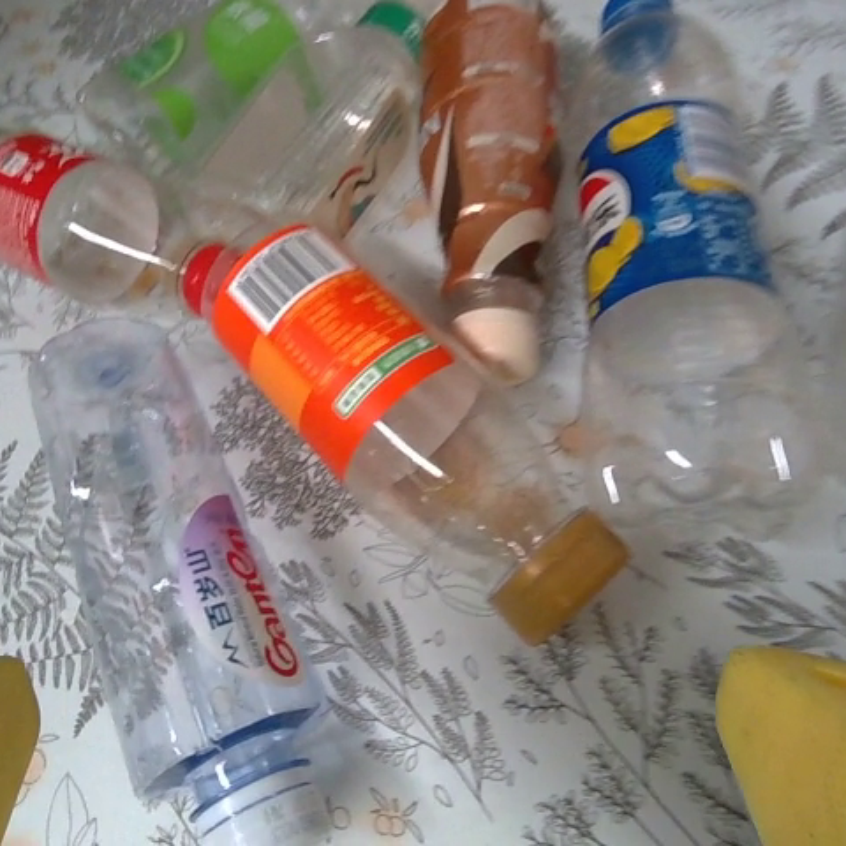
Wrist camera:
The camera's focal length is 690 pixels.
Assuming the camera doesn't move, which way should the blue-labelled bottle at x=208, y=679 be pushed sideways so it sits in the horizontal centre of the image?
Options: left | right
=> right
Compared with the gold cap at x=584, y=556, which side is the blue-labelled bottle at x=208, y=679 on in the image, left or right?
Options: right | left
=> left
